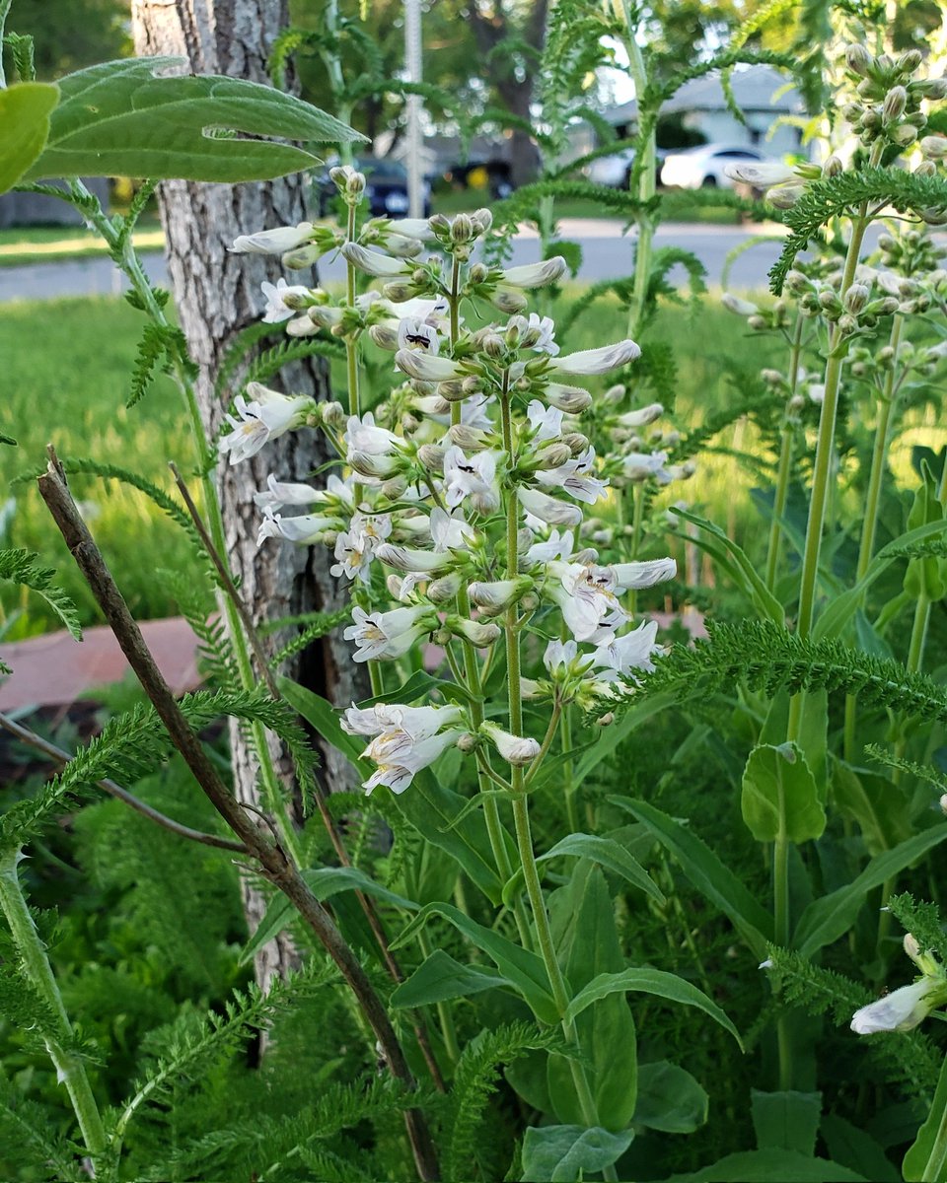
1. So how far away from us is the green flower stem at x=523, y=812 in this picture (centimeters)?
55.1 centimeters from the camera.
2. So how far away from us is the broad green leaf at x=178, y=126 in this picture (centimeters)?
37.3 centimeters from the camera.
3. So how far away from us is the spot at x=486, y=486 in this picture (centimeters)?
52.5 centimeters from the camera.
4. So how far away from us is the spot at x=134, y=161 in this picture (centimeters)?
37.4 centimeters from the camera.
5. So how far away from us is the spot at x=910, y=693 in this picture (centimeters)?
50.3 centimeters from the camera.
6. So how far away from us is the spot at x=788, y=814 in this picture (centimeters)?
64.4 centimeters from the camera.
